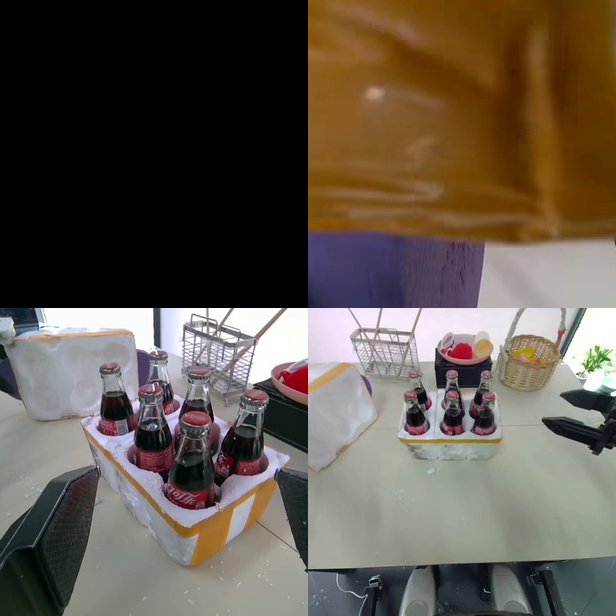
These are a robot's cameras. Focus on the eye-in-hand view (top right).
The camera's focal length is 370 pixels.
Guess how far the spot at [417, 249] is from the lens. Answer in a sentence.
That's 0.059 meters.
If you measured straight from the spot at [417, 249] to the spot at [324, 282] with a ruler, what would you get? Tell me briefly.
~0.016 meters
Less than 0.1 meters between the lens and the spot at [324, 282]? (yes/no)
yes
